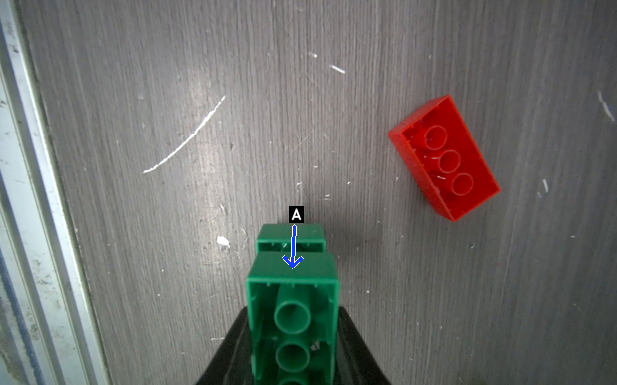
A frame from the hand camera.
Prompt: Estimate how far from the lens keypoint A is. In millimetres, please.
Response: 79 mm

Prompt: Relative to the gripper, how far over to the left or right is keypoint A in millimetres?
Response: Left: 3 mm

